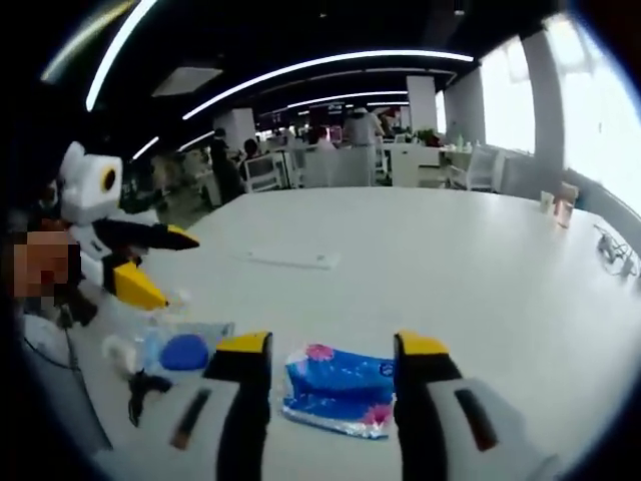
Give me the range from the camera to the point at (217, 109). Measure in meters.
4.47

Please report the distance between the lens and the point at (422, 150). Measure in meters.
2.54

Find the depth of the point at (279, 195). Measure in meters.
1.00

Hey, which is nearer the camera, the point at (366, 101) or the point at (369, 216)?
point at (369, 216)

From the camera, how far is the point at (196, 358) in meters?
0.25

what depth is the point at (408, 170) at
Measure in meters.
2.69

